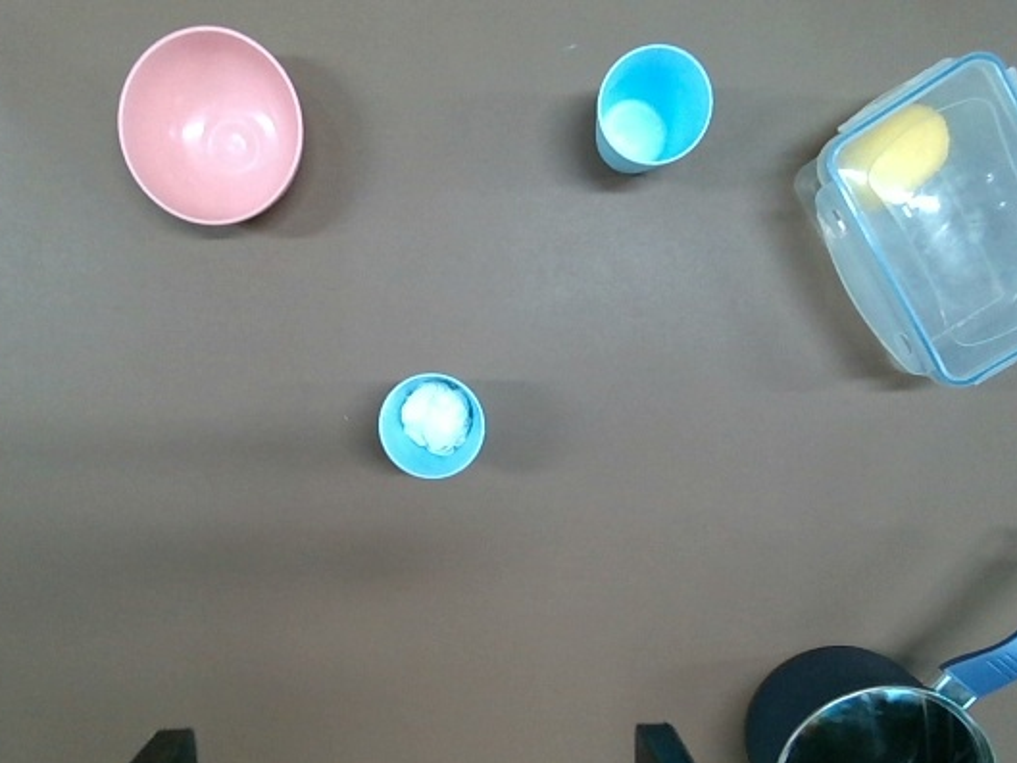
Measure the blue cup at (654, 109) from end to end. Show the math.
Real size ~ 8.5 cm
Endpoints: (654, 45), (654, 168)
Size in the image = 168 - 45 = 123 px
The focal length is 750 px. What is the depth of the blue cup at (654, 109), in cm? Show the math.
Depth = focal length * real size / size in the image = 750 * 8.5 / 123 = 51.8 cm
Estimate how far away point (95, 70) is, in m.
0.577
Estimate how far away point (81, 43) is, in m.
0.574
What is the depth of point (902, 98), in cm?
49.8
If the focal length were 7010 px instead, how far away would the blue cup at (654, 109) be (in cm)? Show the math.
Depth = focal length * real size / size in the image = 7010 * 8.5 / 123 = 484.4 cm
